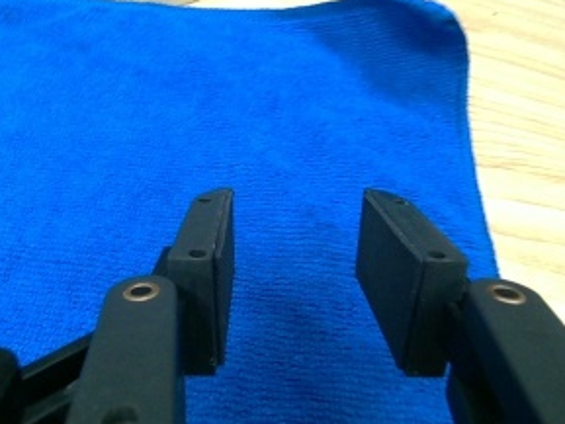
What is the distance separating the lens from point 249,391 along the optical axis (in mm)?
127

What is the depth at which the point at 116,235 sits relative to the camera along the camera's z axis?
14.8 centimetres

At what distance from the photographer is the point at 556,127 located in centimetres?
20.0

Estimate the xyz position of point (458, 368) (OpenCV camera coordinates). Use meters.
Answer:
(0.030, 0.027, 0.074)

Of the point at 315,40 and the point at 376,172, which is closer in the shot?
the point at 376,172

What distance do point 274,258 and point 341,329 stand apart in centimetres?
3.2

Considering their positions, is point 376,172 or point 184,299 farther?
point 376,172

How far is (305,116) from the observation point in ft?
0.607

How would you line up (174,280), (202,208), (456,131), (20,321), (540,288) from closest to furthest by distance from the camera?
(174,280), (202,208), (20,321), (540,288), (456,131)

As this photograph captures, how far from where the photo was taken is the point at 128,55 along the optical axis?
19.3cm

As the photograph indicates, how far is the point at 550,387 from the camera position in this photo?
5.4cm

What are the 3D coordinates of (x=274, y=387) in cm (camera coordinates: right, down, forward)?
(-0.2, 5.3, 12.7)

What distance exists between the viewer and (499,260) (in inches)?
6.21

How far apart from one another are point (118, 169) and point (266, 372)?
9.4cm

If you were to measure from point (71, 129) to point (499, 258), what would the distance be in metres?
0.174

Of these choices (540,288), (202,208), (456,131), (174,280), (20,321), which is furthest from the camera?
(456,131)

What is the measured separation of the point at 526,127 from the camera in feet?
0.649

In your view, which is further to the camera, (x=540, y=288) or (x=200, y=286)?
(x=540, y=288)

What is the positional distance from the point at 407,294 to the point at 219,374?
7.1 centimetres

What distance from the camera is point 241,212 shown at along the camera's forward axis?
15.7cm

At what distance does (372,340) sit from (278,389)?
1.32 inches

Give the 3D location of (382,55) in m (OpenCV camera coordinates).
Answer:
(0.047, -0.074, 0.203)

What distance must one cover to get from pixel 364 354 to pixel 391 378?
10 mm
